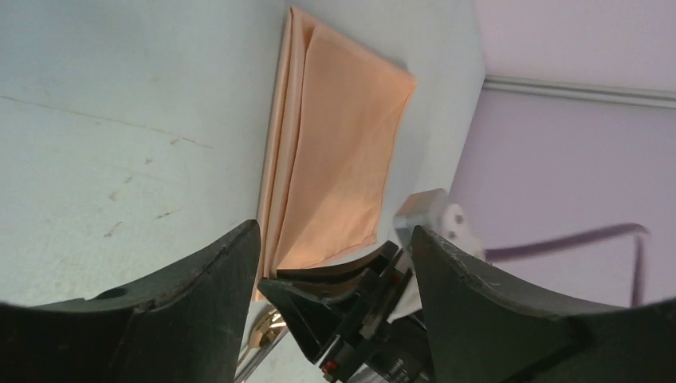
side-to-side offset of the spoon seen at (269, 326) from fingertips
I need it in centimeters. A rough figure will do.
left: 7
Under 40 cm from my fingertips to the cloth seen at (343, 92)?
yep
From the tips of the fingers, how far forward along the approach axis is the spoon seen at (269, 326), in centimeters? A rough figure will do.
3
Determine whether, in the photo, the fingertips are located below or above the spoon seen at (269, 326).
above
